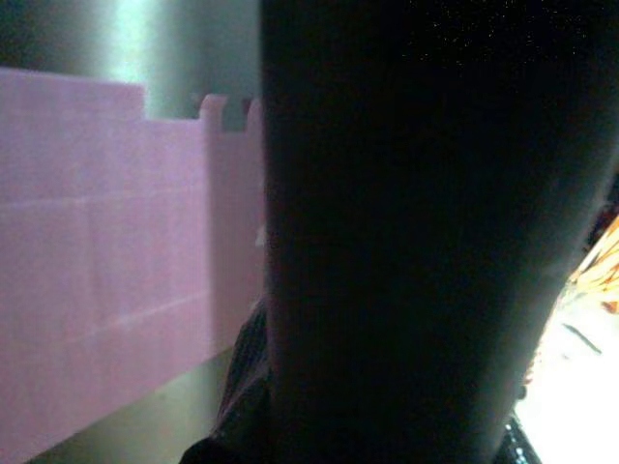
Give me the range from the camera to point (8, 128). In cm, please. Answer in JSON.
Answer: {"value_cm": 32.9}
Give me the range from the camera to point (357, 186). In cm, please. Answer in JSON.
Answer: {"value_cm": 4.9}
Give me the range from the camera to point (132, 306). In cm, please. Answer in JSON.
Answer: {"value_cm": 45.8}
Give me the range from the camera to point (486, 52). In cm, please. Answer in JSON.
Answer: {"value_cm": 3.9}
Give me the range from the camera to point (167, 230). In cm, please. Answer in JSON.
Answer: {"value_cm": 47.0}
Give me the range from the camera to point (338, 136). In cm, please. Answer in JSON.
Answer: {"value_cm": 4.7}
